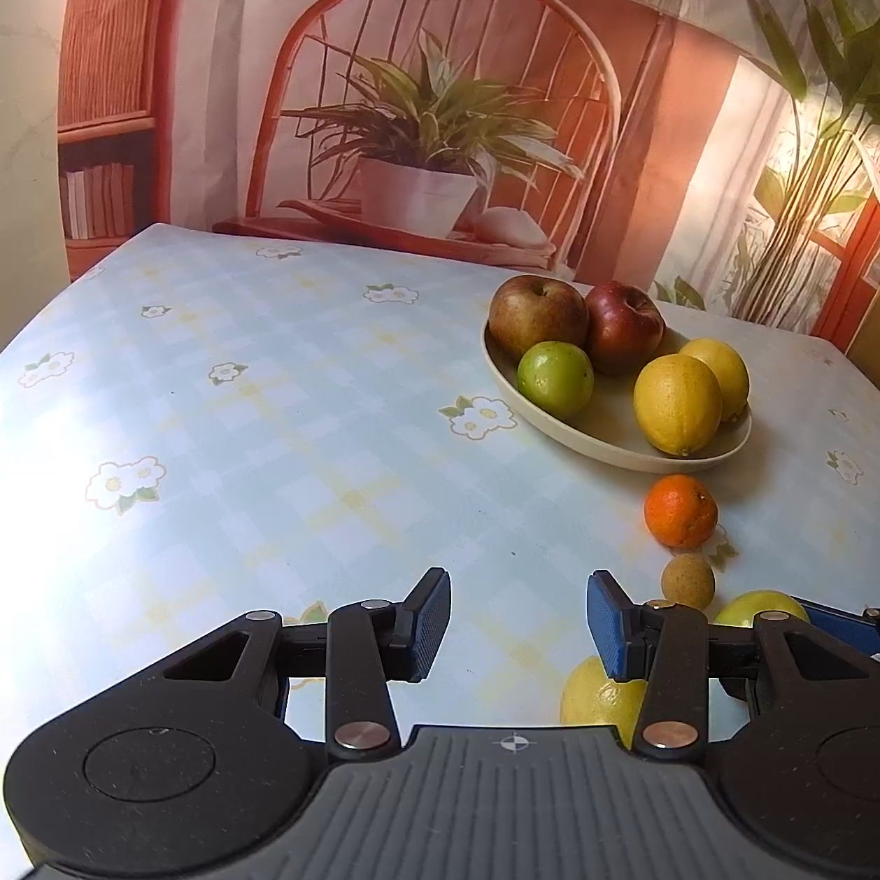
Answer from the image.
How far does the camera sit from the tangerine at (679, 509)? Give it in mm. Somewhere near 252 mm.
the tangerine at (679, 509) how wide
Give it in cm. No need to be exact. About 4 cm.
